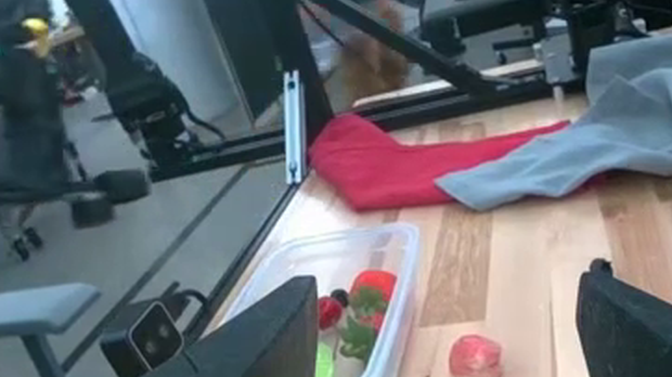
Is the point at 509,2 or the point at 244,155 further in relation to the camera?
the point at 509,2

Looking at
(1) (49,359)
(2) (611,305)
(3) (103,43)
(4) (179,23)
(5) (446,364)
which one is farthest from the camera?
(4) (179,23)

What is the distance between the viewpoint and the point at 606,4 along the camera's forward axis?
0.651m

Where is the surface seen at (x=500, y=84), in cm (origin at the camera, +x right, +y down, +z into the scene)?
(20.5, -12.9, 73.7)

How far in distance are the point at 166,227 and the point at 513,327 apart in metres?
3.084

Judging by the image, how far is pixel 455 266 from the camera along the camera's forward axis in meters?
0.459

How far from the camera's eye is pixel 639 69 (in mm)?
618

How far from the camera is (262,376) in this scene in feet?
0.246

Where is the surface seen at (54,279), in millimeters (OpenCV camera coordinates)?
(-1389, 454, 3128)

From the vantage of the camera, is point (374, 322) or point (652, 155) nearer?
point (374, 322)

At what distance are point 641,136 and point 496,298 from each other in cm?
22.6

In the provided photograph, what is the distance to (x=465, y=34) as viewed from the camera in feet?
3.512

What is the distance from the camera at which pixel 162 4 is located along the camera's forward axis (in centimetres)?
419.6

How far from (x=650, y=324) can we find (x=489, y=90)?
2.253 feet

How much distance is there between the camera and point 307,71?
2.559ft

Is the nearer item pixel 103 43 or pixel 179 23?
pixel 103 43

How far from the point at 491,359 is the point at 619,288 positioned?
257mm

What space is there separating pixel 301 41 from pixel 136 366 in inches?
18.31

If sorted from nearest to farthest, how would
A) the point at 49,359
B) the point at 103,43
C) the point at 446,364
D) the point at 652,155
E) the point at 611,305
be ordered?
the point at 611,305 < the point at 446,364 < the point at 652,155 < the point at 103,43 < the point at 49,359

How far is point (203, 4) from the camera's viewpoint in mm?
3958

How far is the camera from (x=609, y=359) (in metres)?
0.089

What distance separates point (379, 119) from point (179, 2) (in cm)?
382.9

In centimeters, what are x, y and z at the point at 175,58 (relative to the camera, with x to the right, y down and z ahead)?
(-109.6, -89.7, 429.1)
